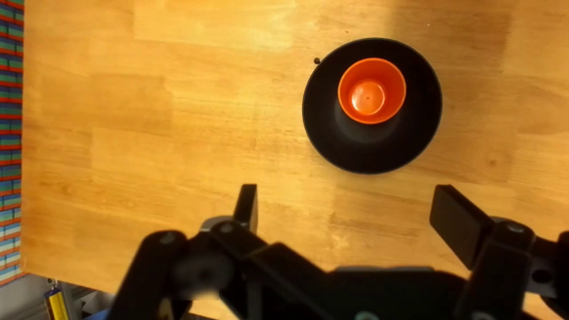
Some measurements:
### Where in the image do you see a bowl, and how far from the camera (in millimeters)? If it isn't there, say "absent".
[373, 158], 460 mm

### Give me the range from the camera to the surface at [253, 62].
507 mm

